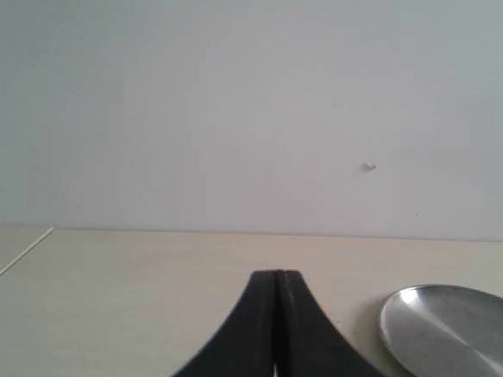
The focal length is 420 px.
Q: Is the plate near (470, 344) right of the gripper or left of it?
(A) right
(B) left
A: A
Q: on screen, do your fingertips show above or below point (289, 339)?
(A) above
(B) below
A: A
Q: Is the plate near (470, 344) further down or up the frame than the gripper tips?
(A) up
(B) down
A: B
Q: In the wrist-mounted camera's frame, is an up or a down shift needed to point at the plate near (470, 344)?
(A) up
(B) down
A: B
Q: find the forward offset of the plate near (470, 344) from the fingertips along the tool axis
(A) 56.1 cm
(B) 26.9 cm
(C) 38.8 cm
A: B
